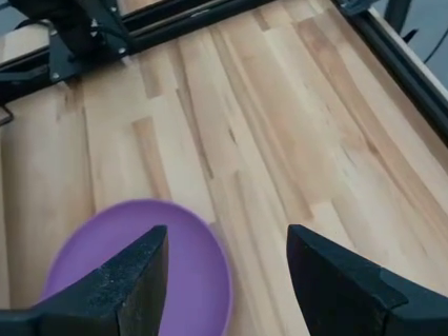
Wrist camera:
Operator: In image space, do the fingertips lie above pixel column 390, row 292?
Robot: yes
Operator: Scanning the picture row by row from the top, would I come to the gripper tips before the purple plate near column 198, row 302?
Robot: yes
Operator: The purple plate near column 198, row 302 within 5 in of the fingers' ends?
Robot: no
